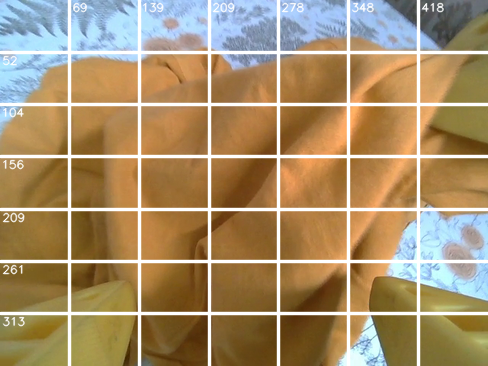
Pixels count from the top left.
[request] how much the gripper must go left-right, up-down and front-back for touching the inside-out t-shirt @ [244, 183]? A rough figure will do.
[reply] left: 0 cm, up: 2 cm, forward: 4 cm
